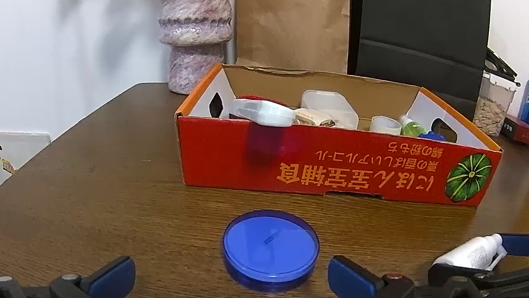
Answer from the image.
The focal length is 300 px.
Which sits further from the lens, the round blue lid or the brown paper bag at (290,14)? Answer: It would be the brown paper bag.
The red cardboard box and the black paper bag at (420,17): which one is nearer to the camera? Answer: The red cardboard box, I think.
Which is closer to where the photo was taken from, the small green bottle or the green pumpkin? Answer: Going with the green pumpkin.
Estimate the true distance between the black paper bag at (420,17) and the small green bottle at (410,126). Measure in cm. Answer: It's about 21 centimetres.
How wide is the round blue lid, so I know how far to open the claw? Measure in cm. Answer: Roughly 7 centimetres.
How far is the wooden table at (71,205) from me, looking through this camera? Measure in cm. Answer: Maybe 26 centimetres.
